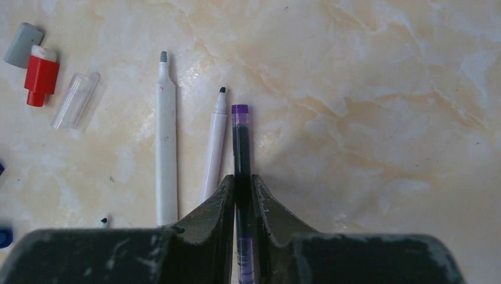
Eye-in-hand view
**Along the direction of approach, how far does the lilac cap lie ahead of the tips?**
2.8 cm

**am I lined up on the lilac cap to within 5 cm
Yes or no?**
yes

